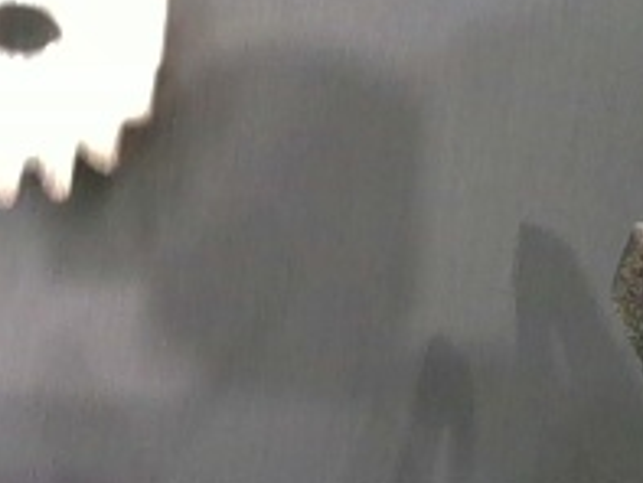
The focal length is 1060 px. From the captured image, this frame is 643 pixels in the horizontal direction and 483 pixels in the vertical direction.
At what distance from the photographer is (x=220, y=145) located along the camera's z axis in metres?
0.17

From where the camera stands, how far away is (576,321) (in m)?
0.18

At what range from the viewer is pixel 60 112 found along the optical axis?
0.15m

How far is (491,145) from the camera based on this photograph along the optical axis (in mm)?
176

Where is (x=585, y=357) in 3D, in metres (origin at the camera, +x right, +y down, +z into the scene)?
(0.041, 0.019, 0.180)

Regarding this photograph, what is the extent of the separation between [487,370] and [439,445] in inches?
0.58

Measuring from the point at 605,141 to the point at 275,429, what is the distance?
0.226 ft

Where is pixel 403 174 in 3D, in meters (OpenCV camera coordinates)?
(0.012, -0.010, 0.175)

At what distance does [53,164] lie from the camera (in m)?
0.15

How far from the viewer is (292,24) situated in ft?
0.56

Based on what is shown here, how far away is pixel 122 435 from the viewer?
0.578 feet

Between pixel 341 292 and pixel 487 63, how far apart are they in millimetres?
42

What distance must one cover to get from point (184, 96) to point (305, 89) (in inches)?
0.76

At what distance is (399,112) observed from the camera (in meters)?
0.17

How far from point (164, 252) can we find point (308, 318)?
26mm

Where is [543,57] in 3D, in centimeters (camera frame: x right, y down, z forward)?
(3.3, -2.8, 17.5)

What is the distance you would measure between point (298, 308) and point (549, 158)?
0.149 feet

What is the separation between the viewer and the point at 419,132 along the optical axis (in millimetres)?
175
